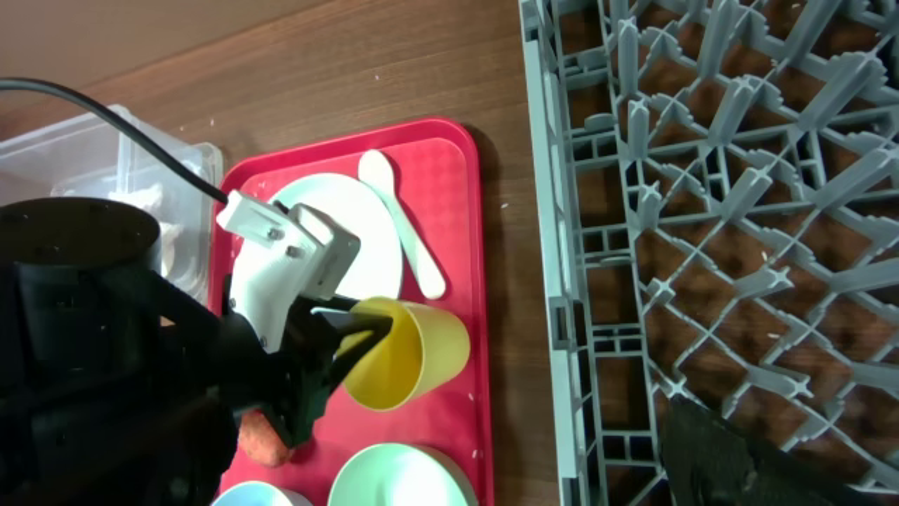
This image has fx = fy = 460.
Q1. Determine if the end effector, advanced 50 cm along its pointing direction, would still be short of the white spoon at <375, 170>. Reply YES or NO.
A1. NO

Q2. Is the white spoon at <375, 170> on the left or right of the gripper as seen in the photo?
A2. left

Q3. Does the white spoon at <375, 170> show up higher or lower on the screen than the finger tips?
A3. higher

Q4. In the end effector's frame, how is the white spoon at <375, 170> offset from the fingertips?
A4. left 6.5 cm, down 3.5 cm and forward 33.9 cm

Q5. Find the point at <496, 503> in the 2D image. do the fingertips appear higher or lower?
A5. higher

